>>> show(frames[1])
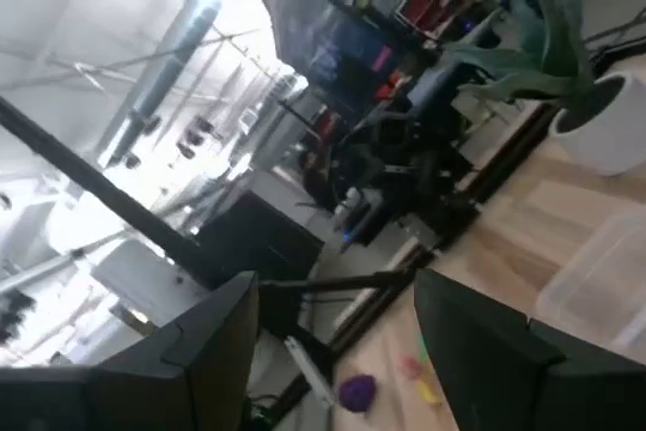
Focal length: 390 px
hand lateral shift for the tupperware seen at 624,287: 276 millimetres right.
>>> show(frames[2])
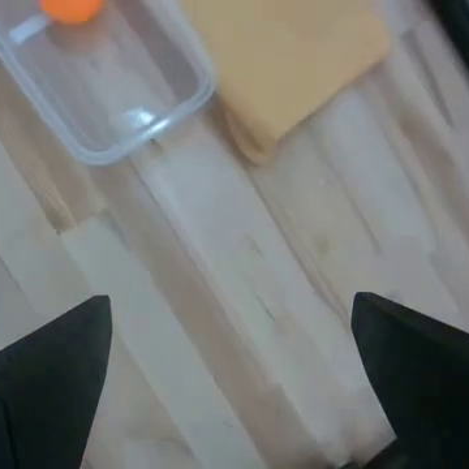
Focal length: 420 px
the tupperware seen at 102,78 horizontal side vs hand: Left.
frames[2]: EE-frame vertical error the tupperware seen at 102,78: 56 millimetres up.
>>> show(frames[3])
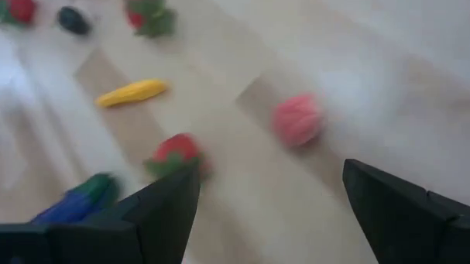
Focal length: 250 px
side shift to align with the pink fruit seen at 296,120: 14 millimetres right.
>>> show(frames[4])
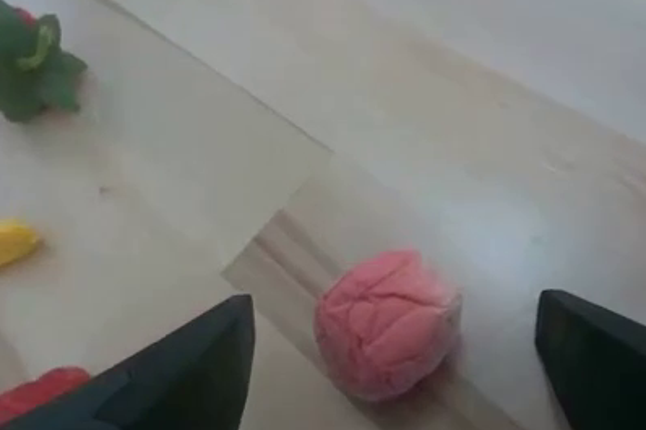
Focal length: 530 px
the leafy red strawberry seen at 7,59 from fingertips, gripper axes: 111 millimetres left, 47 millimetres up, 65 millimetres forward.
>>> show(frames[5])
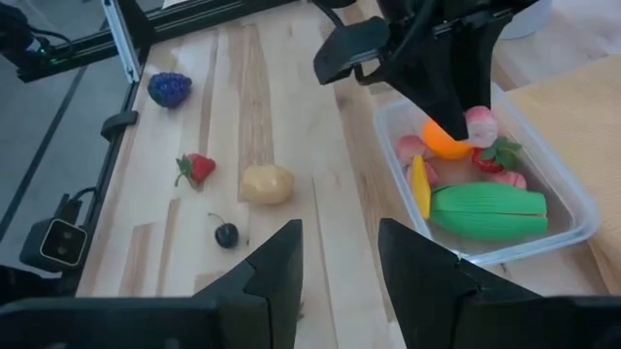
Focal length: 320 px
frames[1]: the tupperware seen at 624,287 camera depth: 342 millimetres.
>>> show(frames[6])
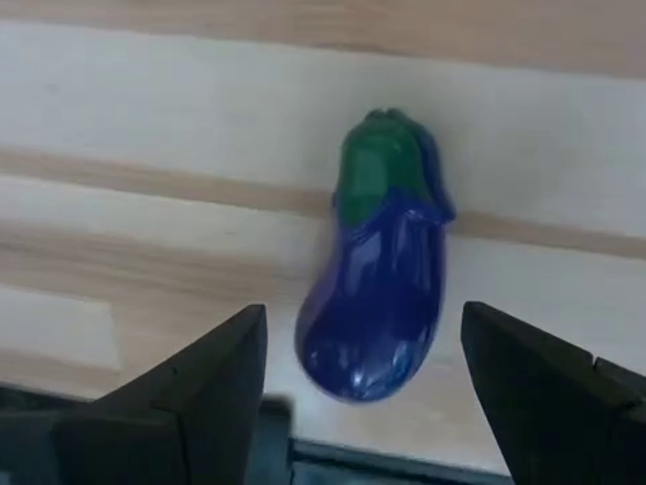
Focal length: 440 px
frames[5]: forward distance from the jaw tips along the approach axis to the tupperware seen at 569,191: 116 millimetres.
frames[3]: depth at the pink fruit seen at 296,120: 133 millimetres.
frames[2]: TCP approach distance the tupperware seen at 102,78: 268 millimetres.
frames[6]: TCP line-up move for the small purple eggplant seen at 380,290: 2 millimetres right, 10 millimetres up.
